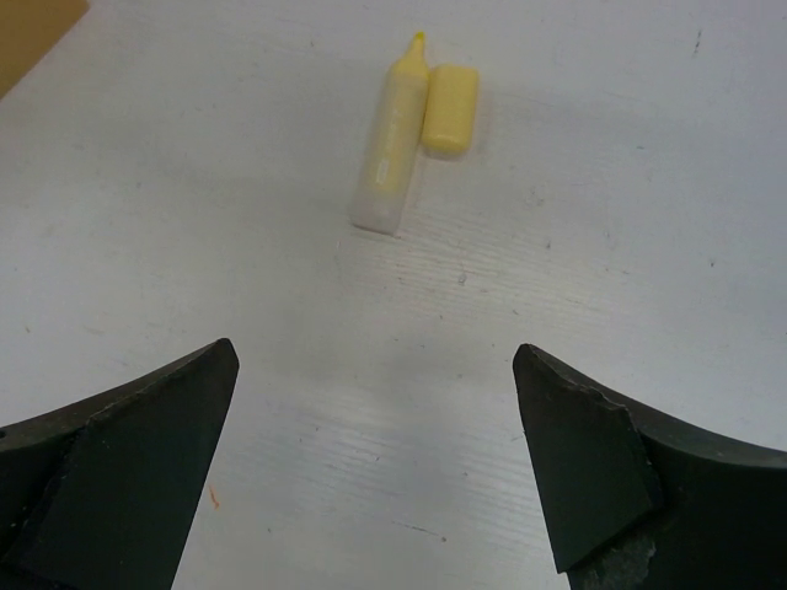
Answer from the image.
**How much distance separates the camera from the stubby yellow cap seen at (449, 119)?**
About 23.3 centimeters.

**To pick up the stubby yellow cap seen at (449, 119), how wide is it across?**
About 2.3 centimeters.

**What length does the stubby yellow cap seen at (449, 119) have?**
About 4.3 centimeters.

